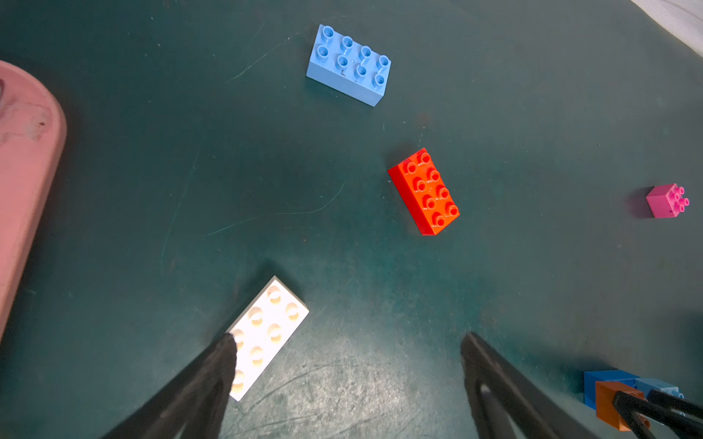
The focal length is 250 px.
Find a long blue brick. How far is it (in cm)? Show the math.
Pixel: (345, 64)
Edges: (312, 49), (386, 83)
Apparent span = √((386 - 312)² + (83 - 49)²) = 81 px
True span ≈ 6.2 cm
Distance = focal length × true span / apparent span = 250 × 6.2 / 81 = 19.1 cm
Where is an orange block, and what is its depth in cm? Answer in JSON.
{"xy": [606, 387], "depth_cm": 23.4}
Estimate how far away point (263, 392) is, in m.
0.168
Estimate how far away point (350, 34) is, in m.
0.215
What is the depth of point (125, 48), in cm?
16.2
